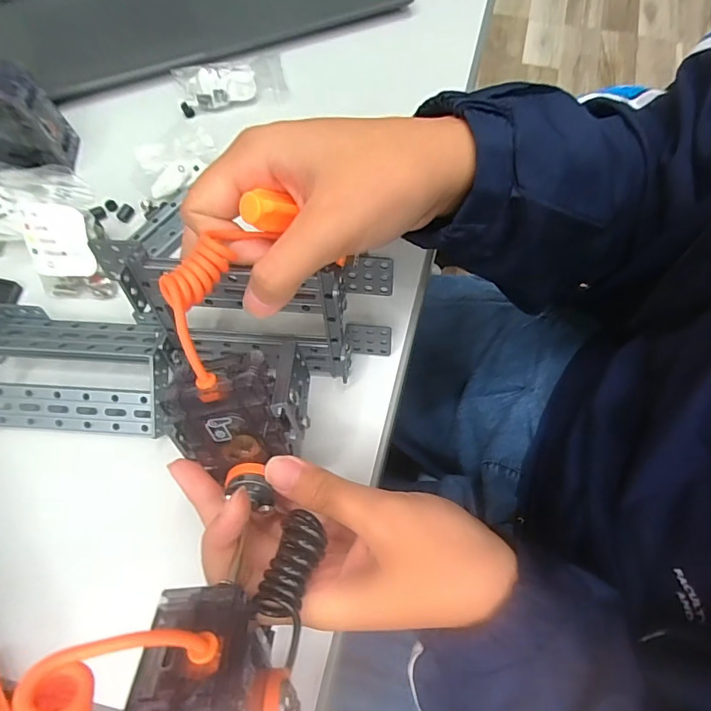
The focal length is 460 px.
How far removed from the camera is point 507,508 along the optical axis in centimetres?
36.2

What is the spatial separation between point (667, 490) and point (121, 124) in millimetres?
423

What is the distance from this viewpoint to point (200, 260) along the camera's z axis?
0.19 m

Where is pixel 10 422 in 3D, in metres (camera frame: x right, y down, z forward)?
(-0.190, 0.039, 0.271)

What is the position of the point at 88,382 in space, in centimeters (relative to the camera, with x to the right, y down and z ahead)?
(-15.6, 1.8, 28.6)

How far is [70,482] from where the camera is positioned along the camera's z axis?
0.870ft

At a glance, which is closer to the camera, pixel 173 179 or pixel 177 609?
pixel 177 609

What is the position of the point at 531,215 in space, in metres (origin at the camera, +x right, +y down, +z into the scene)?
(0.089, -0.069, 0.227)

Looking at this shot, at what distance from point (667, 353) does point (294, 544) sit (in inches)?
9.54

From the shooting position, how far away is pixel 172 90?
36.3 cm

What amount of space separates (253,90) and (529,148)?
0.22m

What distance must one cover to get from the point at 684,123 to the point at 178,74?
0.34 meters

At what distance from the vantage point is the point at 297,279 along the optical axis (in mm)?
200

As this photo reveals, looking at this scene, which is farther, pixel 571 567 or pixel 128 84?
pixel 128 84

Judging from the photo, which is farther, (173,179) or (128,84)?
(128,84)

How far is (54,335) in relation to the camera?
27.6cm

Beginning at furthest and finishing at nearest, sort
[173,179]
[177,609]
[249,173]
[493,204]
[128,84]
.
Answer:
[128,84]
[173,179]
[493,204]
[249,173]
[177,609]

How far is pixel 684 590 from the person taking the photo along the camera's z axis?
0.19 metres

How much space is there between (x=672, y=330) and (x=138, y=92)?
0.40 meters

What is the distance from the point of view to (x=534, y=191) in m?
0.22

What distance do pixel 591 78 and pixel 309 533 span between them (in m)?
1.50

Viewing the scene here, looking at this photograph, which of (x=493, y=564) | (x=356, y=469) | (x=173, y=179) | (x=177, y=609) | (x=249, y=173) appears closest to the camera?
(x=177, y=609)

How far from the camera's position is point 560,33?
1.24m
